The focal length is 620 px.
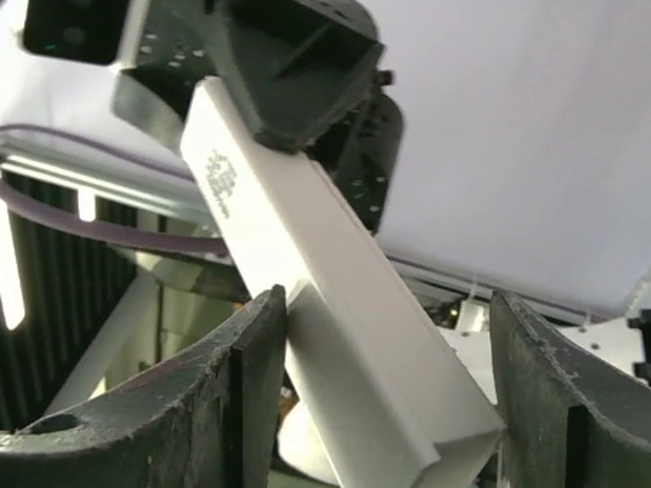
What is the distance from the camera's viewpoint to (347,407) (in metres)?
0.128

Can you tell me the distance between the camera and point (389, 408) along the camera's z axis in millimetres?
118

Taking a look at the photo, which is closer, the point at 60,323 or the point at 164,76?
the point at 164,76

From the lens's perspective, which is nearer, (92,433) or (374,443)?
(92,433)

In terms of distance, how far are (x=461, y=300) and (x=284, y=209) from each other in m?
0.768

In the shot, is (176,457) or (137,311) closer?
(176,457)

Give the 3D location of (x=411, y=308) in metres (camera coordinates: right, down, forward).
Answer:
(0.020, 0.015, 0.143)

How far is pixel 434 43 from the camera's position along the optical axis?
26.41 inches

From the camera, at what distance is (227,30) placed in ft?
0.718

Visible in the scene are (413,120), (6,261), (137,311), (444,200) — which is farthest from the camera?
(137,311)

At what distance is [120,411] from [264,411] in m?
0.046

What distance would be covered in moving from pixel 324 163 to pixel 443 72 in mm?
471

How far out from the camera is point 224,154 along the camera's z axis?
0.623 ft

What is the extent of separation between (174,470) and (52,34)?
25.7 cm

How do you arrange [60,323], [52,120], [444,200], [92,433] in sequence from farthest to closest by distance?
[60,323]
[52,120]
[444,200]
[92,433]

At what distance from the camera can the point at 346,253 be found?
0.506ft

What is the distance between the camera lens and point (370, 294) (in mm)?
143

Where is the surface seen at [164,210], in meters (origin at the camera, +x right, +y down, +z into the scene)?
(-0.221, -0.048, 0.901)

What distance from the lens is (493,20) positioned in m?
0.637

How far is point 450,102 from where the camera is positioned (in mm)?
711

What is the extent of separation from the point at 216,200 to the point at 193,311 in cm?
491.4

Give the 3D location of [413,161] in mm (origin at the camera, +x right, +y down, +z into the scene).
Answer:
(114, -105, 780)

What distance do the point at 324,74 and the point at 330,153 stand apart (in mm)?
46
